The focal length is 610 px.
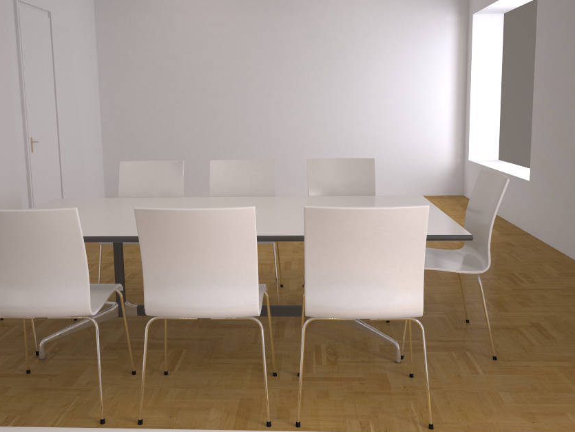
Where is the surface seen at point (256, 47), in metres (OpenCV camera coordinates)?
(-0.43, -2.36, 8.46)

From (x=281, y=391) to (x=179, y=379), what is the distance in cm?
51

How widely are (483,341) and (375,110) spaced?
18.3 feet

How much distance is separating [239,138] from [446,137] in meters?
2.92

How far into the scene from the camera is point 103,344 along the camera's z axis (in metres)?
3.43

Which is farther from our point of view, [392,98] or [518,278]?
[392,98]

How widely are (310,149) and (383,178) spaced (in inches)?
43.7

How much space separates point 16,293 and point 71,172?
17.9 ft

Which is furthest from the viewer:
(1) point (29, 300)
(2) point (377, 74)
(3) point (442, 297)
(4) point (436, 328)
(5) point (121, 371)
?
(2) point (377, 74)

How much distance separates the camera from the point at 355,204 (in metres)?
3.60

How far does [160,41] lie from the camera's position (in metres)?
8.49

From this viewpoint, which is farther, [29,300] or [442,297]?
[442,297]

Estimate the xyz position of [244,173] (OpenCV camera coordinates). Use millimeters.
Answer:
(-307, -307, 4369)

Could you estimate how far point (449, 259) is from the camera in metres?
3.37

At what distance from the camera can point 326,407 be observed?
270 centimetres

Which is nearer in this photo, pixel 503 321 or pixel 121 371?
pixel 121 371

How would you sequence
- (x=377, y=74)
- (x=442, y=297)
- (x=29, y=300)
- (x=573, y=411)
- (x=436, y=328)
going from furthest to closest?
(x=377, y=74) → (x=442, y=297) → (x=436, y=328) → (x=573, y=411) → (x=29, y=300)

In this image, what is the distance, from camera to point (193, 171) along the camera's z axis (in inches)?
347

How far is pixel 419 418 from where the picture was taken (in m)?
2.61

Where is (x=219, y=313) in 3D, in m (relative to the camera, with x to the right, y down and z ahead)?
(-0.28, 0.40, 2.48)

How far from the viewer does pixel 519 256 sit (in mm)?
5274

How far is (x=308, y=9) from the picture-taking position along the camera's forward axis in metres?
8.35

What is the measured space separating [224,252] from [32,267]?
0.80m
